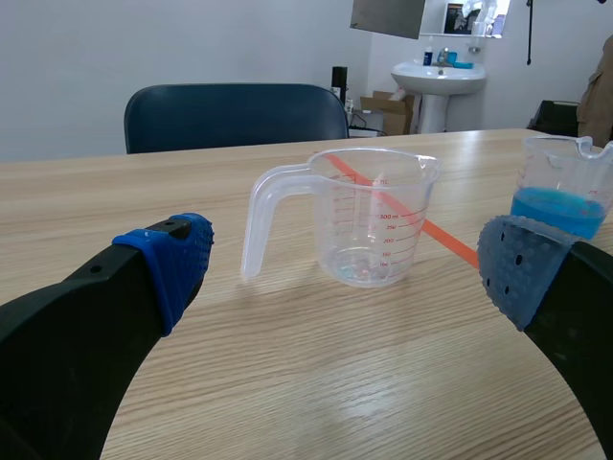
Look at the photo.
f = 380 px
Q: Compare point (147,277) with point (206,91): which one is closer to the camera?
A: point (147,277)
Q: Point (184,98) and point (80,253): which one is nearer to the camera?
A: point (80,253)
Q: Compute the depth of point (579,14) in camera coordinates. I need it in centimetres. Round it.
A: 224 centimeters
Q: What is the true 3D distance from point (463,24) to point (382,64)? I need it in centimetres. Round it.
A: 57 centimeters
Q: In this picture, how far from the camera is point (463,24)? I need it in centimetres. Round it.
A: 248 centimeters
